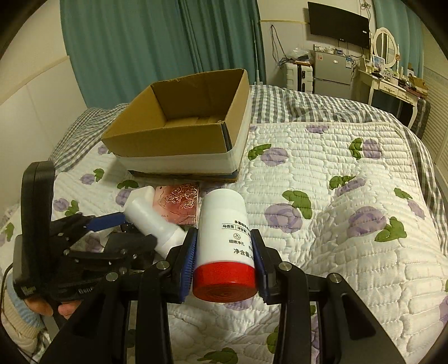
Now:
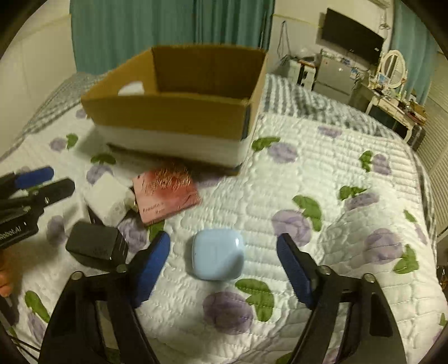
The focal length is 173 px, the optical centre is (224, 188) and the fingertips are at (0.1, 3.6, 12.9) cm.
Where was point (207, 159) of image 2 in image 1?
[206, 171]
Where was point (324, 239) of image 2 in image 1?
[315, 225]
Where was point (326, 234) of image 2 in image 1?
[316, 220]
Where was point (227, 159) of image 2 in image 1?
[222, 169]
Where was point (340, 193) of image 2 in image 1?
[331, 183]
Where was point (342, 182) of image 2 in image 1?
[332, 173]
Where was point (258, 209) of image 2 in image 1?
[253, 207]
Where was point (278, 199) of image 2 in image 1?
[270, 196]
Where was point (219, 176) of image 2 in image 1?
[221, 184]
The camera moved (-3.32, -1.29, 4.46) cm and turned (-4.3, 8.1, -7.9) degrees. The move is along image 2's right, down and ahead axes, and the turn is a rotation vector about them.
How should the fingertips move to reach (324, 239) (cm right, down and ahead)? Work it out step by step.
Same point in image 1: (315, 225)
Lens distortion: too large to triangulate
Depth ≈ 16.5 cm
Right of the camera ≈ 11.3 cm
Down from the camera ≈ 5.8 cm
From the fingertips = (right, down, depth) − fingertips = (11.3, 5.8, 16.5) − (0.1, 3.6, 12.9) = (11.2, 2.2, 3.6) cm
Would the fingertips close on that exact spot? no
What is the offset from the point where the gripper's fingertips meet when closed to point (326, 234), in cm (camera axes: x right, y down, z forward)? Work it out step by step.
Same point in image 1: (316, 220)
Lens distortion: too large to triangulate
Depth ≈ 16.9 cm
Right of the camera ≈ 11.7 cm
Down from the camera ≈ 5.4 cm
From the fingertips = (right, down, depth) − fingertips = (11.7, 5.4, 16.9) − (0.1, 3.6, 12.9) = (11.6, 1.8, 4.0) cm
Would the fingertips close on that exact spot? no
